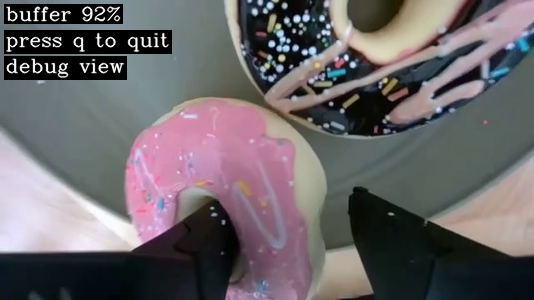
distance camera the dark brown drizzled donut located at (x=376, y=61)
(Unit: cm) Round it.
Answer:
About 7 cm.
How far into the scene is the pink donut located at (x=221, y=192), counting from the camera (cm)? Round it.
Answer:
About 8 cm.
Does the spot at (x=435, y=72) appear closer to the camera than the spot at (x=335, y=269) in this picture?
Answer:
Yes.
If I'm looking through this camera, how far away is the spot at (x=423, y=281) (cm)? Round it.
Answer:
About 6 cm.
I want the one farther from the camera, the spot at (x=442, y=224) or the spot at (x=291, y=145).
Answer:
The spot at (x=442, y=224).
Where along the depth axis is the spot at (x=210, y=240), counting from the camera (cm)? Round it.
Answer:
About 7 cm.
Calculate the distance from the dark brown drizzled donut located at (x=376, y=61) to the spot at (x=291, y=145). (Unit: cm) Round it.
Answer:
About 3 cm.
